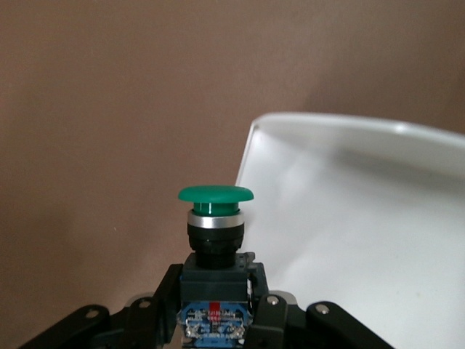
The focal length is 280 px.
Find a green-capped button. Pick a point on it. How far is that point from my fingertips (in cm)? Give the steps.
Where the fingertips would meet: at (215, 278), depth ≈ 16.4 cm
Green-capped button: at (213, 200), depth ≈ 12.7 cm
Ahead = object depth - fingertip depth = 12.7 - 16.4 = -3.7 cm
Right of the fingertips ≈ 0.2 cm
Down from the fingertips ≈ -4.9 cm
Straight-line distance = √(ahead² + right² + down²) = √((-3.7)² + 0.2² + (-4.9)²) = 6.1 cm
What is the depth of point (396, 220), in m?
0.239
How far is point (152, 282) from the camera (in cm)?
27.9
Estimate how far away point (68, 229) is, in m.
0.288
